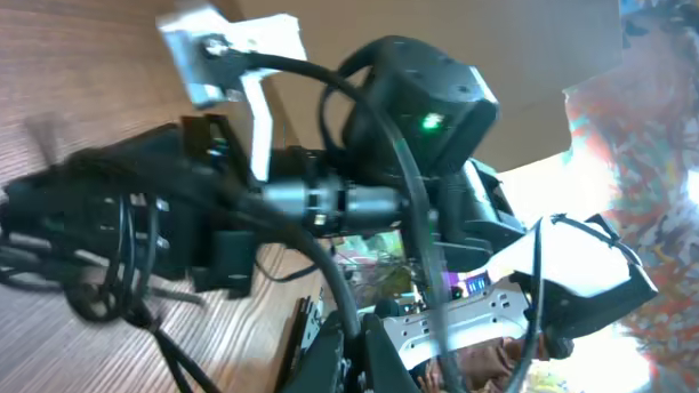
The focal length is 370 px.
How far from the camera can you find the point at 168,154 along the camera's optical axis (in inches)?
6.98

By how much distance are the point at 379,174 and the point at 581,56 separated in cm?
84.0

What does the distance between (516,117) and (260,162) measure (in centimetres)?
85.3

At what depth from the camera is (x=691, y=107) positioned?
6.447 ft

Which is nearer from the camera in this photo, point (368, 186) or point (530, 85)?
point (368, 186)

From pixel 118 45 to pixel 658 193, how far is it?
104.93 inches

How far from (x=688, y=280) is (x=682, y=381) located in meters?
0.75

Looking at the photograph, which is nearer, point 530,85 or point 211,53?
point 211,53

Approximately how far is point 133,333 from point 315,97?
2.307ft

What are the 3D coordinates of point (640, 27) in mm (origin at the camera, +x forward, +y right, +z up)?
(1897, 1527, 885)

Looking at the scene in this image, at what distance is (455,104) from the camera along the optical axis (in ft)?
0.58

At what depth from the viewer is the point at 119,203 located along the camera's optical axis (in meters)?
0.16

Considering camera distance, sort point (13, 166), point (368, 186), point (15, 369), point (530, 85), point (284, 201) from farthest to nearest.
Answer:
point (530, 85), point (13, 166), point (15, 369), point (368, 186), point (284, 201)

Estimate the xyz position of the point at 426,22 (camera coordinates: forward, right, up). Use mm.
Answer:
(820, 172, 388)

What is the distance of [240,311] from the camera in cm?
48.9

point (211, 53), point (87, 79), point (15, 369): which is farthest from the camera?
point (87, 79)

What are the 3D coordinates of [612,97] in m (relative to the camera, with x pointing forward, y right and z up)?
(2.000, 1.456, 0.546)

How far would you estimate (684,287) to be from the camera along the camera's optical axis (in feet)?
7.30

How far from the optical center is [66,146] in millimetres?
320

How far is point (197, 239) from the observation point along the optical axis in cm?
16.8

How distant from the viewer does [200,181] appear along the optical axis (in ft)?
0.53

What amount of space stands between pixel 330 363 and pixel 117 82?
0.45 m

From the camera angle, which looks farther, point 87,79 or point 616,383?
point 616,383
